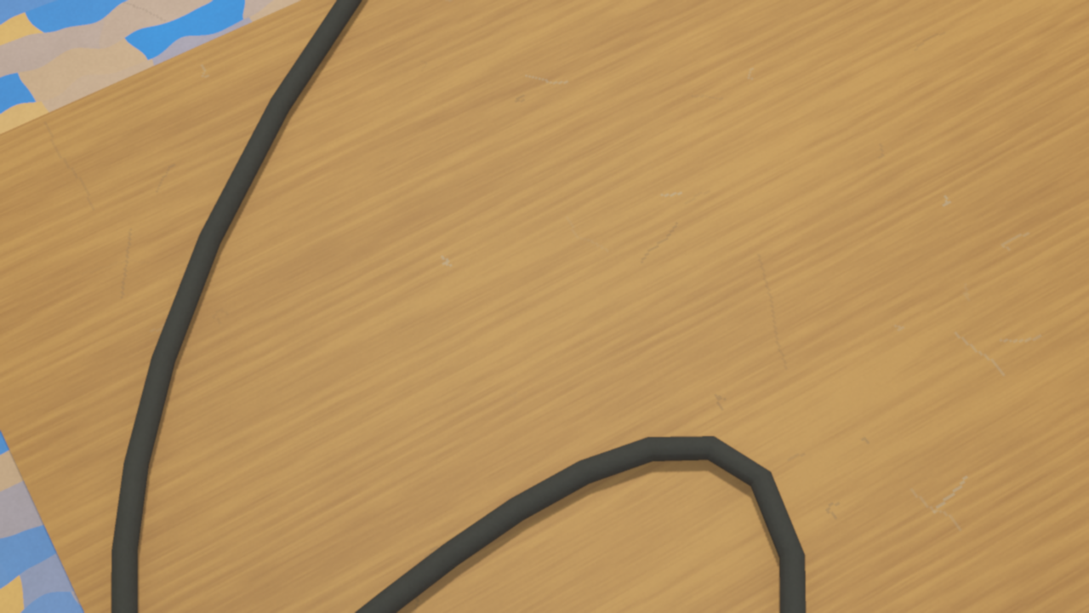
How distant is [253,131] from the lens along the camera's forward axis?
0.355 m

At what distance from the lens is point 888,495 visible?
320mm

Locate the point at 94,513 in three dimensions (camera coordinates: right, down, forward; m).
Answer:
(-0.089, 0.041, 0.318)

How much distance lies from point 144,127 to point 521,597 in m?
0.138

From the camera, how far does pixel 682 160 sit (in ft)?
1.169

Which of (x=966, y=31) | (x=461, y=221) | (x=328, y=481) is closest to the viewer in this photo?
(x=328, y=481)

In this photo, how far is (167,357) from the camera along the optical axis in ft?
1.079

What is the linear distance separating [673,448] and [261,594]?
85 mm

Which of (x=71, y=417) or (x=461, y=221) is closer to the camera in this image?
(x=71, y=417)

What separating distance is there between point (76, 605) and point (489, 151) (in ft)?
0.424

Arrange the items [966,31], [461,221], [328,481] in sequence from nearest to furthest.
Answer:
1. [328,481]
2. [461,221]
3. [966,31]

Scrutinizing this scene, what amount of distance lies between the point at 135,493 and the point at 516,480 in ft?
0.245

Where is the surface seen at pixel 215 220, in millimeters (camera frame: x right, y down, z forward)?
(-70, -18, 343)

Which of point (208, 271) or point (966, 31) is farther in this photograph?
point (966, 31)

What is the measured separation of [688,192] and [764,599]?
0.303 feet

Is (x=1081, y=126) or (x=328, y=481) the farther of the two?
(x=1081, y=126)

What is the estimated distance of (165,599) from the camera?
12.21 inches

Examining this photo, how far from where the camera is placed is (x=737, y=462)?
1.043 feet

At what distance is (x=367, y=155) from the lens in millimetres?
357

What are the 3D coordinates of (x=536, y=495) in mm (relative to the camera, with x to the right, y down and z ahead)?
(-2, 37, 315)

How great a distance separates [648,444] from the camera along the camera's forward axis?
0.320 metres

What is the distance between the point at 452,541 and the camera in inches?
12.23
